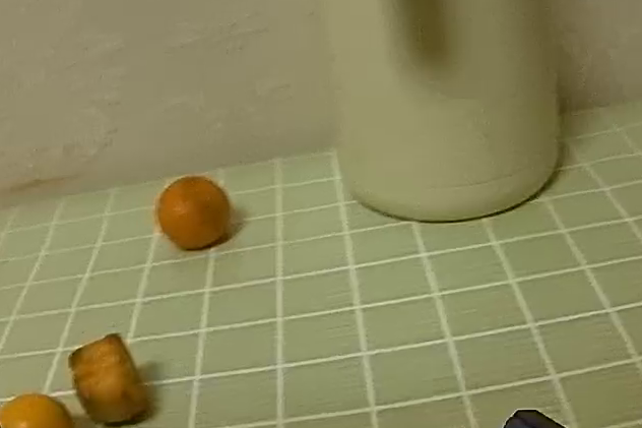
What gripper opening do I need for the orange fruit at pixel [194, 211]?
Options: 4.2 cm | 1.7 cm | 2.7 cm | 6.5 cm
4.2 cm
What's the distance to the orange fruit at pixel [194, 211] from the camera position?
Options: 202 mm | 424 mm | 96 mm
424 mm
